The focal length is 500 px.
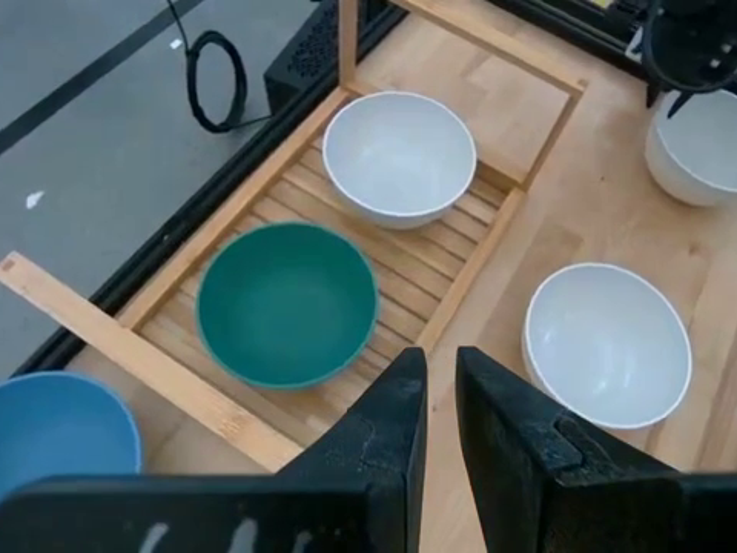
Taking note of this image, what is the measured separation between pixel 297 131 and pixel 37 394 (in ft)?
1.159

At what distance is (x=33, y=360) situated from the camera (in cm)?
44.0

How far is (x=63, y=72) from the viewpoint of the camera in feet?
5.518

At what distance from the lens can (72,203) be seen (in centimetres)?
148.6

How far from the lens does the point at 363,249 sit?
1.700ft

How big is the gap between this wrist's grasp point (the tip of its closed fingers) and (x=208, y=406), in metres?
0.217

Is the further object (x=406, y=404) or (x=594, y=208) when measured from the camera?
(x=594, y=208)

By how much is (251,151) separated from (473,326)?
303 mm

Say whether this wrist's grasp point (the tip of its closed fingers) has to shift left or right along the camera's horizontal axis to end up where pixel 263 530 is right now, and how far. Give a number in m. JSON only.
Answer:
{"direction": "left", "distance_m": 0.025}

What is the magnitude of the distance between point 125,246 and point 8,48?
2.898 feet

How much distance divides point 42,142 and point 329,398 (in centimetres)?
155.3

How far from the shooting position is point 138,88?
5.476 feet

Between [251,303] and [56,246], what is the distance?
4.046ft

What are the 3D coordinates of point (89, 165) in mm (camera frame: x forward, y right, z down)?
(1540, -832, -334)

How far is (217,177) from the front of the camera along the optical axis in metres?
0.527

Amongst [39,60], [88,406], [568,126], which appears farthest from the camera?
[39,60]

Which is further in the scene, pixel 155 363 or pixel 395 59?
pixel 395 59

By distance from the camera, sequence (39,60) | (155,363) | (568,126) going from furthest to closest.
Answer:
(39,60) > (568,126) > (155,363)

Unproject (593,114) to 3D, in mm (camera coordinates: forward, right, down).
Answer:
(628, 293, -211)

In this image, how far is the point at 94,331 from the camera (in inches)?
12.01

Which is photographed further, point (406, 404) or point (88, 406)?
point (88, 406)

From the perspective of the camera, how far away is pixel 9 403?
0.389 metres

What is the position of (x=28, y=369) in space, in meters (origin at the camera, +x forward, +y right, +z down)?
(0.433, -0.285, 0.078)

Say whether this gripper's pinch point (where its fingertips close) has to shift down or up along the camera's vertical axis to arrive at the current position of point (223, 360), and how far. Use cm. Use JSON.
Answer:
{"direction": "down", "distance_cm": 4.6}

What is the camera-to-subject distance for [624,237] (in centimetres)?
55.1

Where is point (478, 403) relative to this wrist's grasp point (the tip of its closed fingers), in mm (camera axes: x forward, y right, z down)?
(-25, 2, 2)

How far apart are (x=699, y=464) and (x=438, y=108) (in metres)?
0.429
